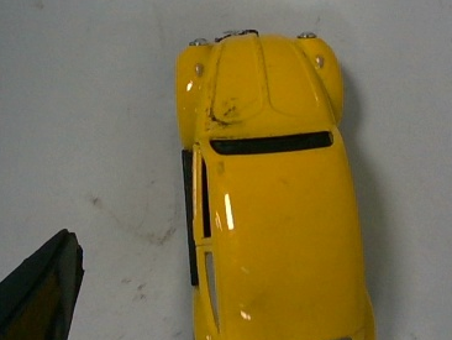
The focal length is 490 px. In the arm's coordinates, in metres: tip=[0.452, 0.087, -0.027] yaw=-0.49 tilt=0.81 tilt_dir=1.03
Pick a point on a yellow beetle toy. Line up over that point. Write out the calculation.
Yellow beetle toy: at (272, 230)
Going straight down, the gripper lands at: (248, 236)
Gap right in the picture ~ 0.006 m
Gap up in the picture ~ 0.001 m
Picture right, in the arm's axes = (cos(yaw), sin(yaw)) = (cos(-0.49), sin(-0.49)) = (0.882, -0.471)
Picture up, in the arm's axes = (-sin(yaw), cos(yaw)) = (0.471, 0.882)
Move = gap right * picture right + gap up * picture up = 0.006 * (0.882, -0.471) + 0.001 * (0.471, 0.882) = (0.006, -0.002) m
Goal = tip + move = (0.452, 0.087) + (0.006, -0.002) = (0.458, 0.085) m
Distance to move = sqrt(0.006**2 + (-0.002)**2) = 0.006 m
Lined up before the move (within 0.02 m)? 0.006 < 0.02, so yes
